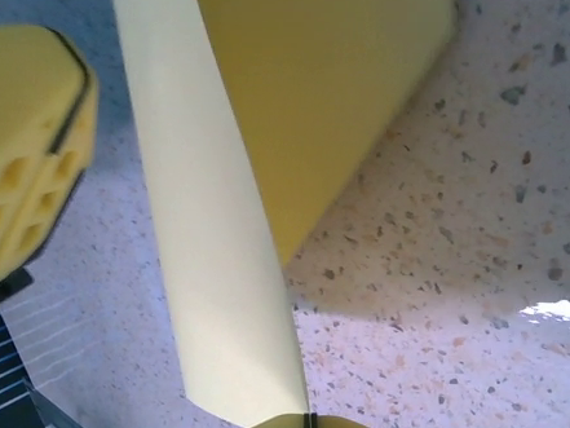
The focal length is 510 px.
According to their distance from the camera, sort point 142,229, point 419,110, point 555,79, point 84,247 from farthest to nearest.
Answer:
point 84,247 → point 142,229 → point 419,110 → point 555,79

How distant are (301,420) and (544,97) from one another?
70 millimetres

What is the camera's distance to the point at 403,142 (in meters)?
0.111

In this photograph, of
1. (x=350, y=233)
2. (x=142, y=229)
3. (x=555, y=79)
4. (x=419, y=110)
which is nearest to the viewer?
(x=555, y=79)

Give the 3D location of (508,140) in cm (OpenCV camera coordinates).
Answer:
(4.2, -1.4, 9.4)

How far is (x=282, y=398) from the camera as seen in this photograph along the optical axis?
99 millimetres

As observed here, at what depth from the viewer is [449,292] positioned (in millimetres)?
115

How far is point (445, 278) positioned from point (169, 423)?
0.753 feet

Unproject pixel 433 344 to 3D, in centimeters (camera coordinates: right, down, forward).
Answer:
(3.7, 3.3, 12.3)

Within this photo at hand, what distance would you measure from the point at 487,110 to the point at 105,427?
41.9 cm

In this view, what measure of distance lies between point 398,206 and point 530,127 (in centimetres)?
3.5

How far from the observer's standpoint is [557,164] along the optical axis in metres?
0.089

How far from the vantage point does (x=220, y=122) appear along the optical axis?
0.088 meters

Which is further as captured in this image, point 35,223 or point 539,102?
point 35,223

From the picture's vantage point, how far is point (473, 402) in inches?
4.70

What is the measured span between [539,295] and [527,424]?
0.034 m

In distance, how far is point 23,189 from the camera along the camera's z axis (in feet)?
0.398

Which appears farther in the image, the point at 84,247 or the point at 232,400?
the point at 84,247

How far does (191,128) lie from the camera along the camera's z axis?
93mm

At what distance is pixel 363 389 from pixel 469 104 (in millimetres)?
91

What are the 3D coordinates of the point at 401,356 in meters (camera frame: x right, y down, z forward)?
(0.031, 0.038, 0.133)

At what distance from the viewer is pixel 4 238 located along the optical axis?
0.419 feet

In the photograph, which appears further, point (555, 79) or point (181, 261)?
point (181, 261)
